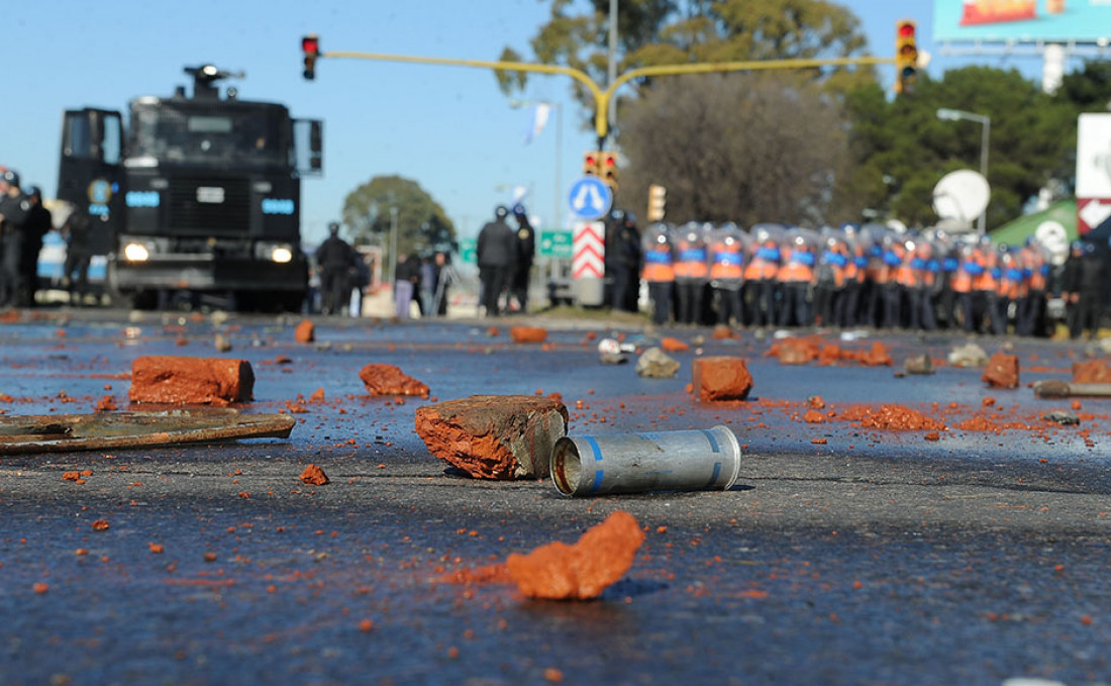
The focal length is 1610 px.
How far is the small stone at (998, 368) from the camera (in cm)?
1219.5
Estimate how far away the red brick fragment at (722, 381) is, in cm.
998.4
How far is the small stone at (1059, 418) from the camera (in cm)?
885.2
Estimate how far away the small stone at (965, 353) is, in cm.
1557.8
